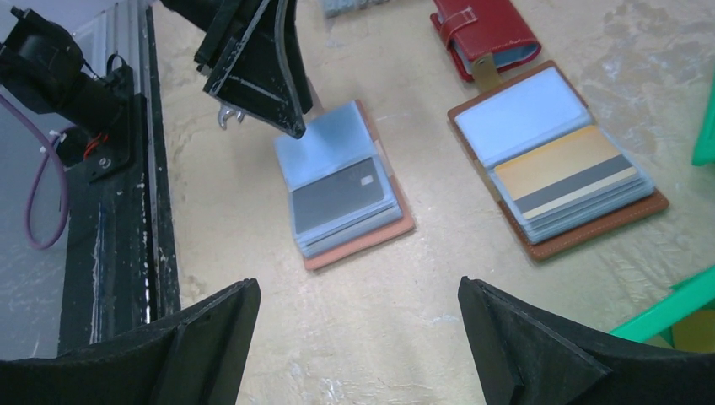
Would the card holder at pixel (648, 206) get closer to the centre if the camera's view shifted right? Yes.
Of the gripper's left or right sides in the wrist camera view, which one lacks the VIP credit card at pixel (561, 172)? Left.
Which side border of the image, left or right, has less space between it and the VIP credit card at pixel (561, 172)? Right.
